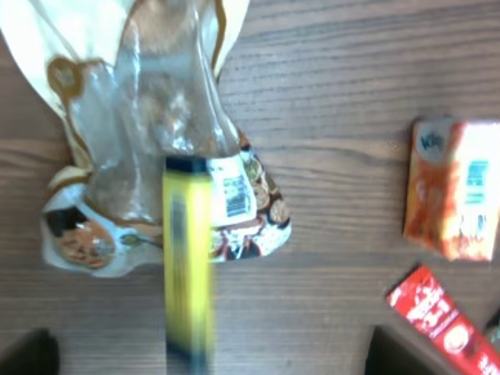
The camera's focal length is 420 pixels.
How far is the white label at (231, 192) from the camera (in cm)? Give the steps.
Physical size: about 3.6 cm
Edge pixels: (230, 157), (233, 223)
Apparent size = sqrt((233 - 230)^2 + (223 - 157)^2) = 66 px
Distance from the camera = focal length * physical size / apparent size = 420 * 3.6 / 66 = 22.9 cm
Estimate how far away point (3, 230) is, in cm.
25.3
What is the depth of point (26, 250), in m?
0.26
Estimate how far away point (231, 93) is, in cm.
25.1
